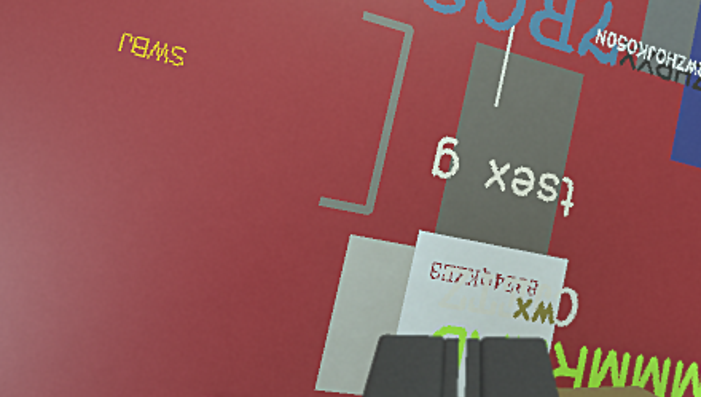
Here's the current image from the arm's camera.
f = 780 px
which one is more distant the surface at <54, 101> or the surface at <687, 161> Answer: the surface at <687, 161>
Compute the depth of the surface at <61, 157> in camera coordinates. Answer: 8 inches
Is the surface at <432, 15> at less than 5 inches from the camera? Return a boolean. Answer: false
So how far away from us is the surface at <97, 262> in this picture? Answer: 8 inches
What's the range from the camera to the surface at <276, 357>? Answer: 9 inches
